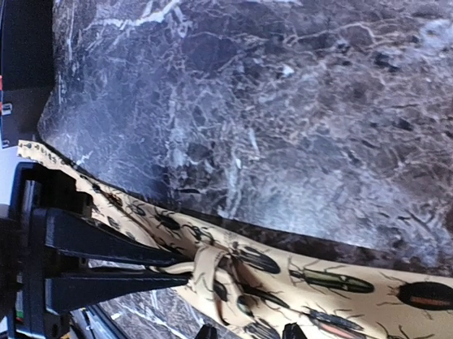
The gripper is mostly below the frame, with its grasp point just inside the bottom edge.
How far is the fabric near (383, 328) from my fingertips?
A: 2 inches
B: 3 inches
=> A
